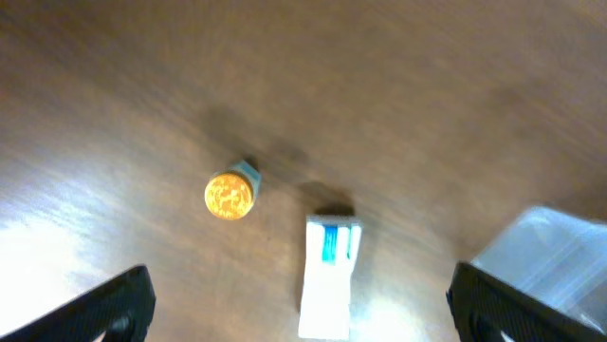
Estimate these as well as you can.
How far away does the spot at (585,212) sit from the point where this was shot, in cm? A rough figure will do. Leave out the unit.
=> 31
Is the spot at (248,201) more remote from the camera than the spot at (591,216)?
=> nope
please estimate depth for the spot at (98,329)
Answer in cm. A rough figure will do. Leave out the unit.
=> 7
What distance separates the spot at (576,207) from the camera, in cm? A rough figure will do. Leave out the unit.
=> 31
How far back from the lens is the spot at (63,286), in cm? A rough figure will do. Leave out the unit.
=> 32
